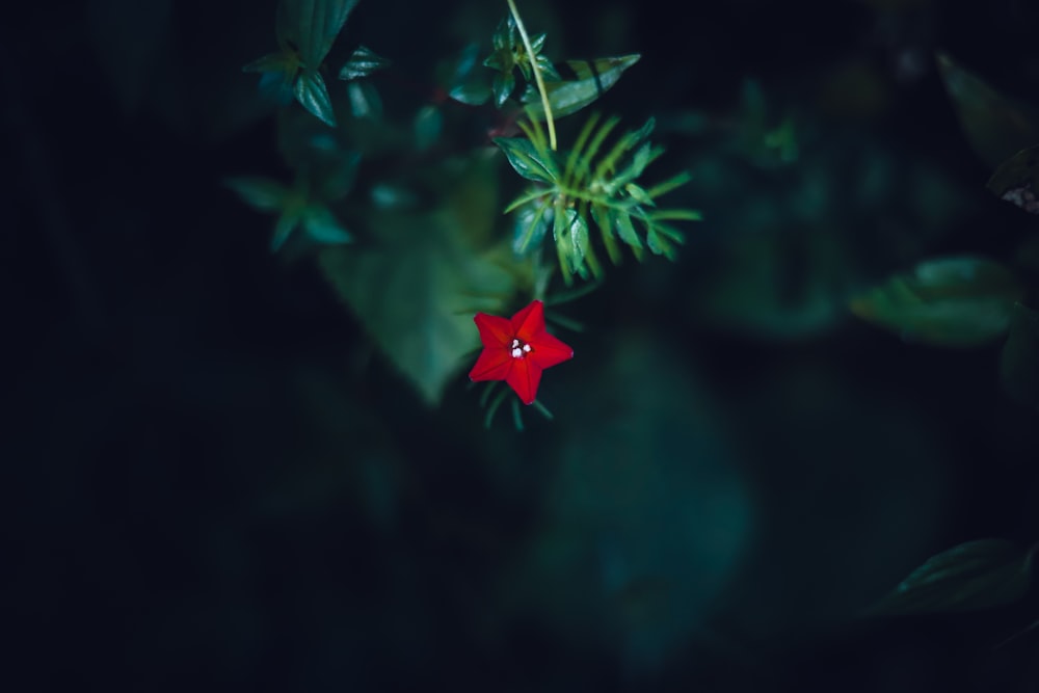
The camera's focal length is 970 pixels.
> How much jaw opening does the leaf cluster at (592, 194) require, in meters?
0.043 m
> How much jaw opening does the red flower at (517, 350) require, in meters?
0.019 m
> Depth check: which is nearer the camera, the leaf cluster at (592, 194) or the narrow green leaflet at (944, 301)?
the leaf cluster
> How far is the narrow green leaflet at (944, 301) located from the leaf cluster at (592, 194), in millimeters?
106 mm
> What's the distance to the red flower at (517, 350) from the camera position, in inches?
7.7 in
